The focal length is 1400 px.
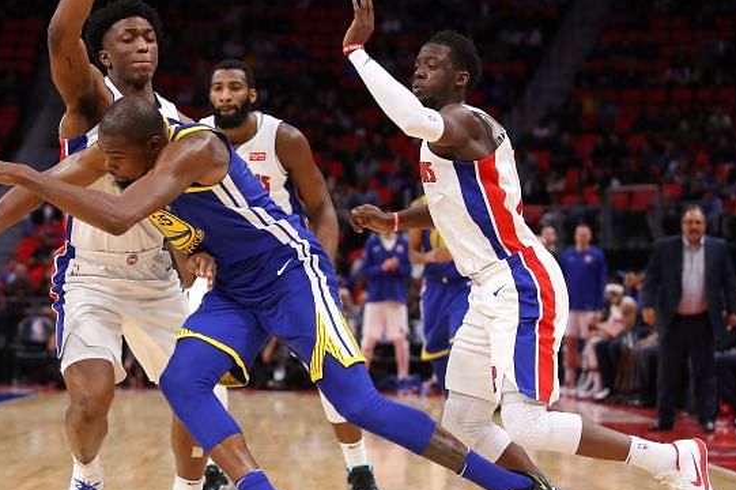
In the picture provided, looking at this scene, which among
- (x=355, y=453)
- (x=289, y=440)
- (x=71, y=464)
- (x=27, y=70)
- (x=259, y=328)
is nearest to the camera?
(x=259, y=328)

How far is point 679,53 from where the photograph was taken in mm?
25096

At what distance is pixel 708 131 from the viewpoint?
22.3 m

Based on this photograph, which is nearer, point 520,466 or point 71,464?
point 520,466

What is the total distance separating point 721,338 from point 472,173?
6.08 m

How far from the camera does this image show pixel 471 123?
5.27 m

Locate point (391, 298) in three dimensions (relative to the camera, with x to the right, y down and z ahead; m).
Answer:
(0.24, 0.56, 14.73)

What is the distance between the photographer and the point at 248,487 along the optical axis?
4.70 m

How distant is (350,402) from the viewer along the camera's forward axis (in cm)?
483

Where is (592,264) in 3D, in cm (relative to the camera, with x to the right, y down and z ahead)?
(235, 21, 1480)

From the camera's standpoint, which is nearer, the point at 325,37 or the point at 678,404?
the point at 678,404

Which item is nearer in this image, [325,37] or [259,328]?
[259,328]

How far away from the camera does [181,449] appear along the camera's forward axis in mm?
5724

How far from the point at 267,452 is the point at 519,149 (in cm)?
1439

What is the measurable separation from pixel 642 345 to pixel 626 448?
8.58m

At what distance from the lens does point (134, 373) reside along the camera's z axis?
644 inches

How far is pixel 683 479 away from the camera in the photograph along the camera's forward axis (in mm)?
5263

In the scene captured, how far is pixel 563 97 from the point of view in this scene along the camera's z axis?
83.6 ft

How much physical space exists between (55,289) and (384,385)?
1004 cm

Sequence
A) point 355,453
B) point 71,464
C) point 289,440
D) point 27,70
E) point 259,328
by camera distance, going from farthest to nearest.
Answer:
point 27,70 > point 289,440 > point 71,464 > point 355,453 > point 259,328

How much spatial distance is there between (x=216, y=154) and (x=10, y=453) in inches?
182

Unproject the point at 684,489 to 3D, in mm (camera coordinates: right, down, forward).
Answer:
(1176, 907, 5267)

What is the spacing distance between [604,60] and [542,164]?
3859 mm
